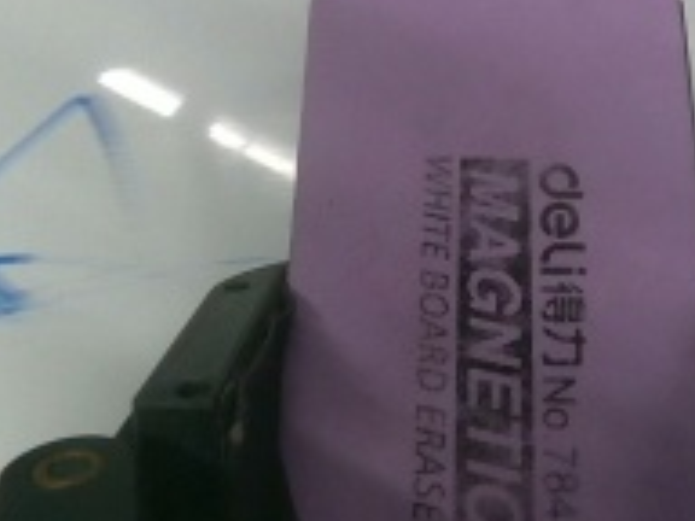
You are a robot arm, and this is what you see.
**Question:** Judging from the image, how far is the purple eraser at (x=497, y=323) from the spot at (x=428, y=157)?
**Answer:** roughly 0.020 m

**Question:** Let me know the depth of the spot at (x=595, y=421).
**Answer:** roughly 0.075 m

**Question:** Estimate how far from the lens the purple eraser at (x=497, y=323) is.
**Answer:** roughly 0.079 m

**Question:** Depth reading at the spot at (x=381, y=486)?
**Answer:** roughly 0.077 m

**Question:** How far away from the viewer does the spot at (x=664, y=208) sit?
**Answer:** roughly 0.081 m

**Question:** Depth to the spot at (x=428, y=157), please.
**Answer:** roughly 0.087 m

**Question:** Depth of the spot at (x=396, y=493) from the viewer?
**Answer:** roughly 0.076 m

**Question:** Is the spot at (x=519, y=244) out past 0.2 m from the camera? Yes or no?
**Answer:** no

